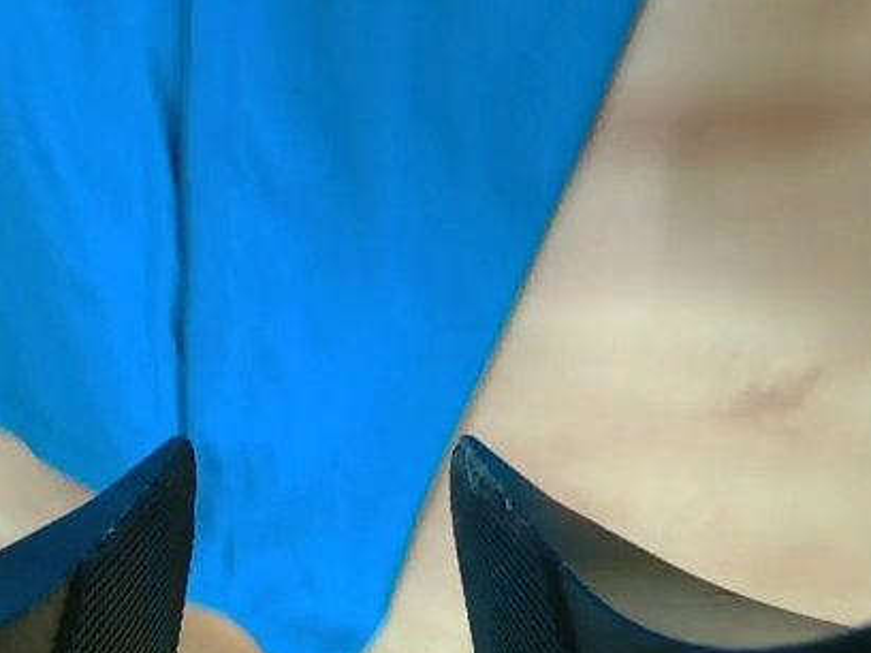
Give the distance from the end effector fingertips to the teal-blue t-shirt at (297, 120).
10.0cm.
